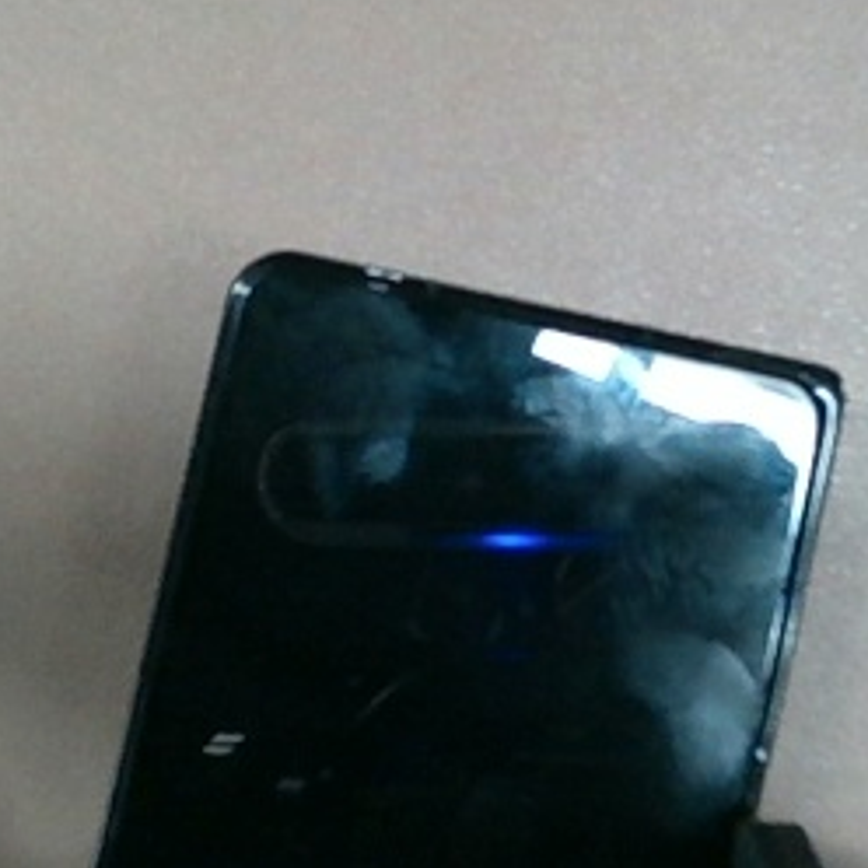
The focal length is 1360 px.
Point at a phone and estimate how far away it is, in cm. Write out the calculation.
Location: (446, 750)
Edge pixels: (136, 712), (726, 847)
Size in the image = sqrt((726 - 136)^2 + (847 - 712)^2) = 605 px
True size ≈ 6.6 cm
Depth = focal length * true size / size in the image = 1360 * 6.6 / 605 = 14.8 cm
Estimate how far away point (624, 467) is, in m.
0.147
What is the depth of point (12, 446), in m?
0.168
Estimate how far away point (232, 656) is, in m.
0.149
